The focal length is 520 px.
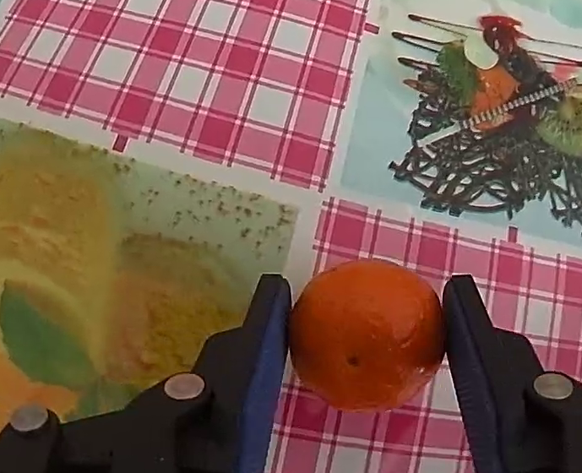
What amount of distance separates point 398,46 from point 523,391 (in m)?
0.126

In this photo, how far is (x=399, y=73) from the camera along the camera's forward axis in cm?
16.3

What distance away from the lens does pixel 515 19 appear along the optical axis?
0.175 metres

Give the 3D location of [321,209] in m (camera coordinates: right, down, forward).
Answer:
(0.009, -0.008, 0.150)

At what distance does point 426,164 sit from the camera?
0.516ft

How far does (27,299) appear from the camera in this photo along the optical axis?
133 millimetres

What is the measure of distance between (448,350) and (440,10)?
0.125m

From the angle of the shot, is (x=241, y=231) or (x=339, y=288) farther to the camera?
(x=241, y=231)

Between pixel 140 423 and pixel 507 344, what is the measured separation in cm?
6.7

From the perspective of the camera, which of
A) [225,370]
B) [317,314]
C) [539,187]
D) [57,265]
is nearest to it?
[225,370]

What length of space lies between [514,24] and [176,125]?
0.435 ft

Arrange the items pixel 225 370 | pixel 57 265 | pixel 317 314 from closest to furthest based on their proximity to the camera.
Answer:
pixel 225 370
pixel 317 314
pixel 57 265

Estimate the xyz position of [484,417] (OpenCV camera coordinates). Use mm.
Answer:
(31, 32, 80)

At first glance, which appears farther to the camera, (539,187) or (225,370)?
(539,187)

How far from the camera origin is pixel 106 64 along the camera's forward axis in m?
0.151

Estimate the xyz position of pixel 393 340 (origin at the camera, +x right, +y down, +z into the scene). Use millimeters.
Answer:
(21, 23, 109)

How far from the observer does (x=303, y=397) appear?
13.8cm

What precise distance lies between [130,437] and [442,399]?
3.79 inches

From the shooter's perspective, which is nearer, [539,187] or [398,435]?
[398,435]

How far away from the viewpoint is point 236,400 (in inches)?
3.32

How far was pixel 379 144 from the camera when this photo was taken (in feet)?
0.514

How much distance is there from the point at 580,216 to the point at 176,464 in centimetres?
15.2

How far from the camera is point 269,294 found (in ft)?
0.378
